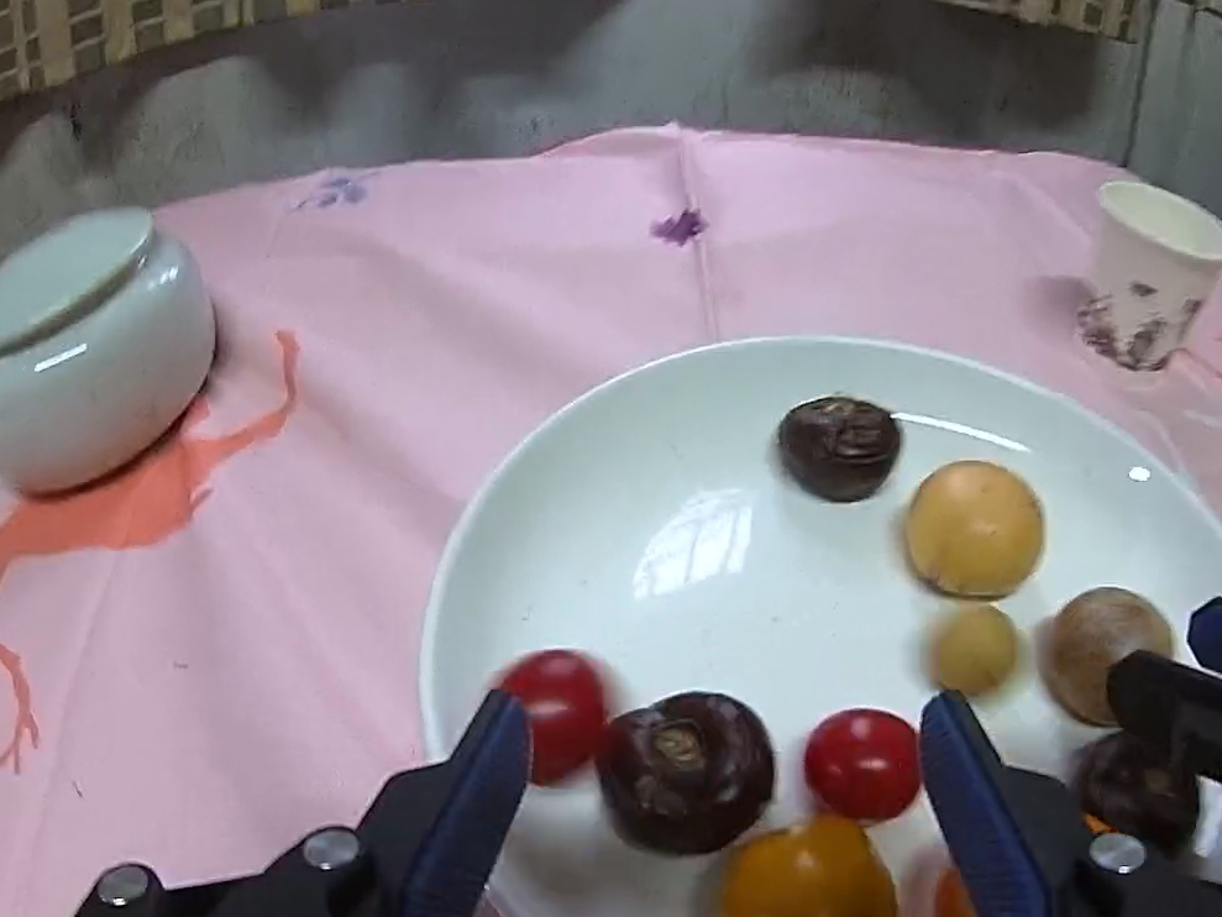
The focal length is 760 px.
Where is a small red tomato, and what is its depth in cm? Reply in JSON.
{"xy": [560, 682], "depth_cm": 17.3}
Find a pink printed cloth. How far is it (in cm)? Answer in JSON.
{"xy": [162, 666], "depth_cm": 18.9}
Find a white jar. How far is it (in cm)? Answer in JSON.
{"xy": [87, 342], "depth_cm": 21.1}
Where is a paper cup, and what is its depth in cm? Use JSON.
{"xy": [1164, 253], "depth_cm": 27.4}
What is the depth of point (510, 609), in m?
0.204
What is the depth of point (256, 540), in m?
0.226
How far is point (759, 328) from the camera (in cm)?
32.6
